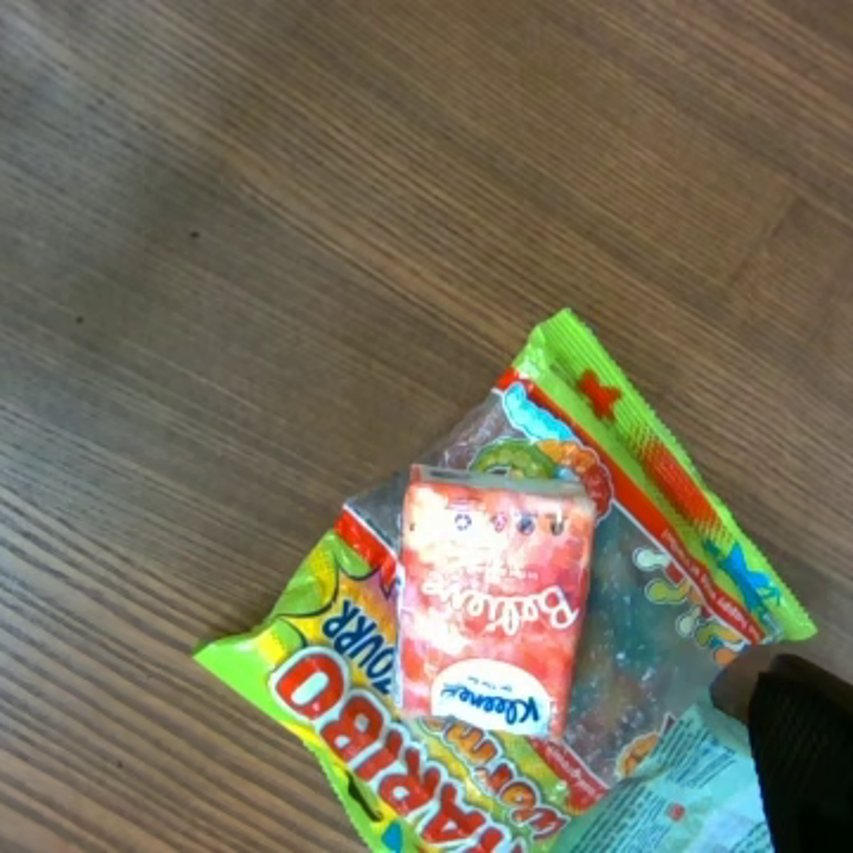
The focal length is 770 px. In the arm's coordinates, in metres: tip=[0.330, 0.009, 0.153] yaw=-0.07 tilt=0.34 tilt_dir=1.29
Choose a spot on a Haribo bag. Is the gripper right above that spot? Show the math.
Haribo bag: pixel (449, 785)
Spot straight below the gripper: (337, 465)
Gap right in the picture ≈ 0.036 m
Gap up in the picture ≈ -0.102 m
Picture right, in the arm's axes = (cos(yaw), sin(yaw)) = (cos(-0.07), sin(-0.07)) = (0.998, -0.070)
Picture up, in the arm's axes = (-sin(yaw), cos(yaw)) = (0.070, 0.998)
Move = gap right × picture right + gap up × picture up = 0.036 × (0.998, -0.070) + (-0.102) × (0.070, 0.998) = (0.029, -0.104) m
Target = tip + move = (0.330, 0.009) + (0.029, -0.104) = (0.359, -0.095) m
Distance to move = √(0.029² + (-0.104)²) = 0.108 m
Lined up (within 0.02 m)? 0.108 ≥ 0.02, so no
